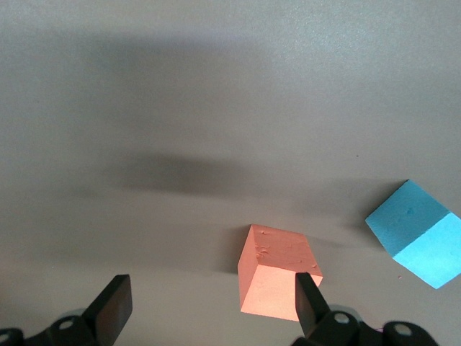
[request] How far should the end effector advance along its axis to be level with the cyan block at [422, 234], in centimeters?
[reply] 6.2 centimeters.
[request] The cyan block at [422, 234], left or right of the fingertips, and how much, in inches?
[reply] 6.6 inches to the right.
